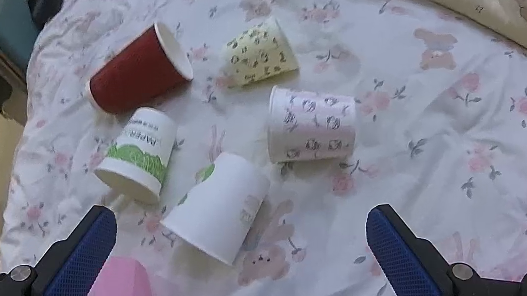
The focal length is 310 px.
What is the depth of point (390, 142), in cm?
25.2
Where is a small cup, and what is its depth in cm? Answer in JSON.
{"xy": [133, 166], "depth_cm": 26.3}
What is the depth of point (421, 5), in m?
0.314
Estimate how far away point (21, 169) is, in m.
0.357
